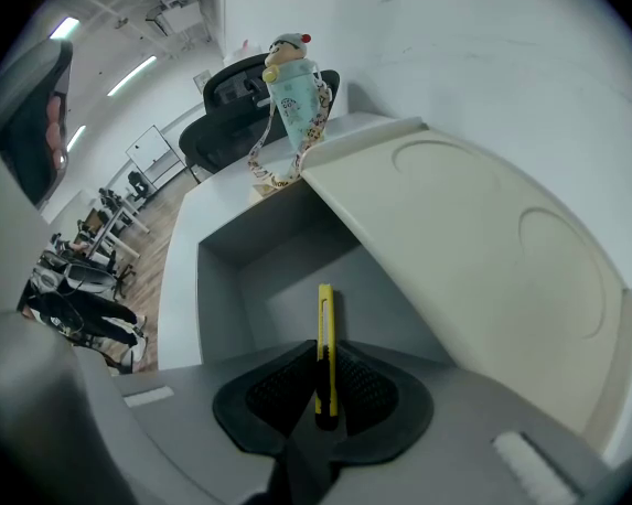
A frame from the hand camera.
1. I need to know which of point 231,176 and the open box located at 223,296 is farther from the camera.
point 231,176
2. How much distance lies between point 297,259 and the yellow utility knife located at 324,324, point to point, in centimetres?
~6.8 centimetres
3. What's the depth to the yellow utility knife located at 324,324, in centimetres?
~11.0 centimetres
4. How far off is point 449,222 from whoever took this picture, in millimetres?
~65 millimetres
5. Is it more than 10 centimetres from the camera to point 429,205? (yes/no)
no
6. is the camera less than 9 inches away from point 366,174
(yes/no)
yes
